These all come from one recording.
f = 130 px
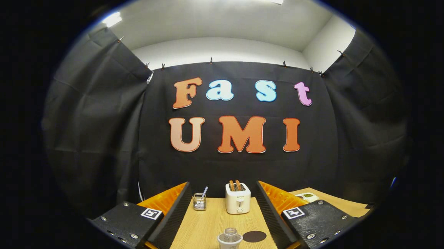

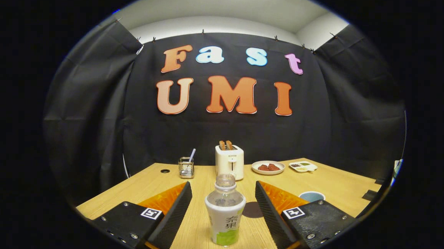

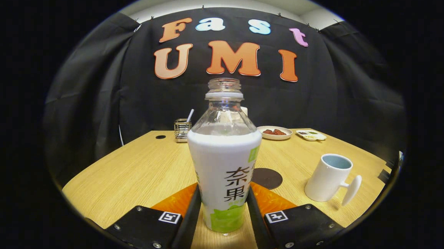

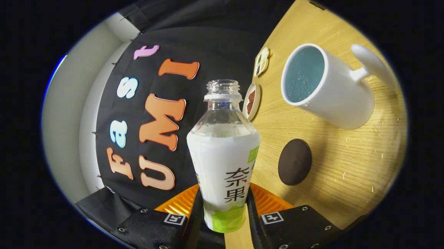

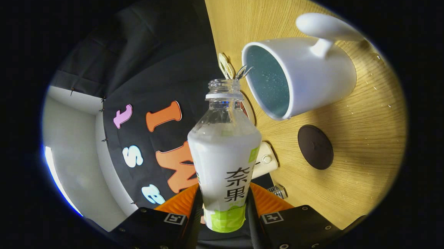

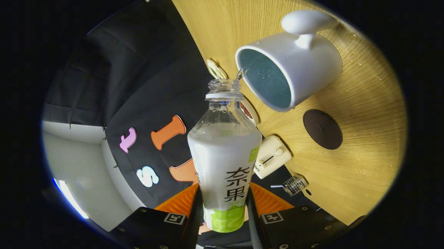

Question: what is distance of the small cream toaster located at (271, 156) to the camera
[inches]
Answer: 15.3 inches.

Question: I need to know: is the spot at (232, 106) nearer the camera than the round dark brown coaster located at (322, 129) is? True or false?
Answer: True.

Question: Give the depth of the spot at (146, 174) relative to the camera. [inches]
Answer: 31.5 inches.

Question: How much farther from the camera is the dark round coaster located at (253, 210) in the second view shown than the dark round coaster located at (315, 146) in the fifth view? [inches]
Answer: 3.2 inches.

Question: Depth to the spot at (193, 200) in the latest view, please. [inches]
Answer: 3.8 inches.

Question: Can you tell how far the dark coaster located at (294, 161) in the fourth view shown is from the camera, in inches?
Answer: 8.4 inches.

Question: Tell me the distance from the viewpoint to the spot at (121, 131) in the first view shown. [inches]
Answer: 28.2 inches.

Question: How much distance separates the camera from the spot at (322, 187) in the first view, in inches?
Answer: 28.6 inches.

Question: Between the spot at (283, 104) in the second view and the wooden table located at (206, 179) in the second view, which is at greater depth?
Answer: The spot at (283, 104) in the second view.

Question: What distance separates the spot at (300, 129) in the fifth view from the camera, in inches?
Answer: 9.4 inches.

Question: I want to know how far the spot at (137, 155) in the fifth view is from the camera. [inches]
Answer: 30.4 inches.

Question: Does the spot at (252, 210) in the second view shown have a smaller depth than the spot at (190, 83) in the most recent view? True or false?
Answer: True.

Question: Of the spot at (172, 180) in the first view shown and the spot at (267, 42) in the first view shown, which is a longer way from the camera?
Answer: The spot at (267, 42) in the first view shown.

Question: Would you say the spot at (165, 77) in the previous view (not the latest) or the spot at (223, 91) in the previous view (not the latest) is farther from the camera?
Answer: The spot at (165, 77) in the previous view (not the latest).

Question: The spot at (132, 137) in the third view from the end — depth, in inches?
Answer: 28.1 inches.

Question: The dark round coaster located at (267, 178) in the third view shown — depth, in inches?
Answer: 10.1 inches.

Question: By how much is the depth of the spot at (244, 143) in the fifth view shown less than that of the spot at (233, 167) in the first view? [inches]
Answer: 28.6 inches.

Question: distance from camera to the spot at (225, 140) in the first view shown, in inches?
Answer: 33.7 inches.

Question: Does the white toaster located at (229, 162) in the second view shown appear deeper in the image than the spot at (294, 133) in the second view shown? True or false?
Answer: False.

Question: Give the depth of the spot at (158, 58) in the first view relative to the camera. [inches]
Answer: 62.6 inches.

